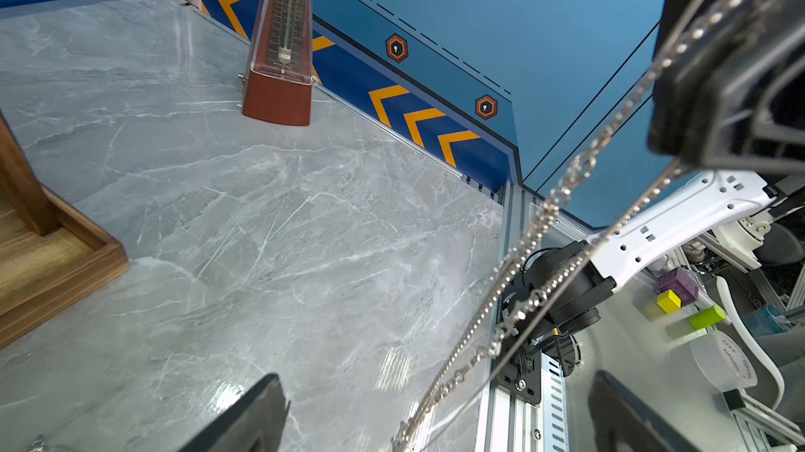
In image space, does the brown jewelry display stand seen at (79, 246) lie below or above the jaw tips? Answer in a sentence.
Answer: The brown jewelry display stand seen at (79, 246) appears above the jaw tips in the 2D image.
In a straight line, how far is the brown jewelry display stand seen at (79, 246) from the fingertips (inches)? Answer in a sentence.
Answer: The brown jewelry display stand seen at (79, 246) is 14.4 inches away.
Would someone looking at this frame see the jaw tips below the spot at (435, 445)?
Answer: No.
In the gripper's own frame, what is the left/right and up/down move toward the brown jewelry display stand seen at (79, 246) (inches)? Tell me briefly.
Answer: Shift 12.5 inches to the left and 2.5 inches down.
